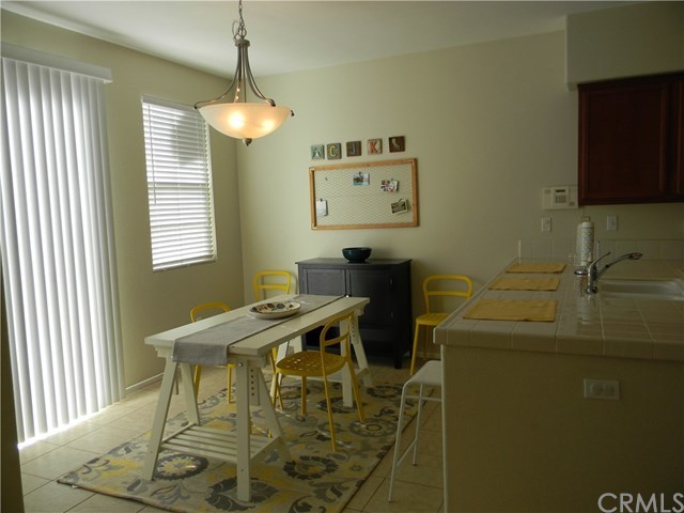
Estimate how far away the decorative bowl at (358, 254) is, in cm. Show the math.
Edges: (342, 253), (371, 253)
Real span ≈ 26.7 cm
Span in the image = 371 − 342 = 29 px
Focal length ≈ 550 px
Depth = focal length × real span / span in the image = 550 × 26.7 / 29 = 506.4 cm
